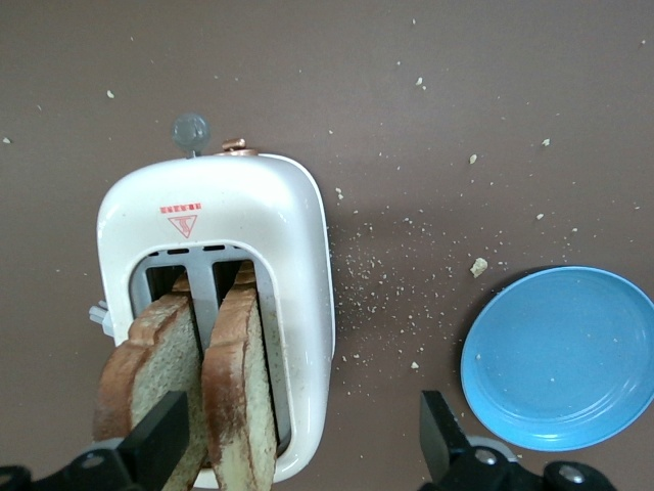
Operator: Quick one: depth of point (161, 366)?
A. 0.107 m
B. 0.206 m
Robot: B. 0.206 m
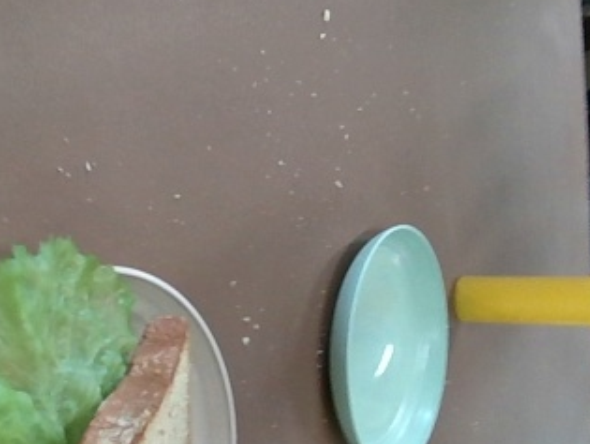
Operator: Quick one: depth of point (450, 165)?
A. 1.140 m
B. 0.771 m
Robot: B. 0.771 m
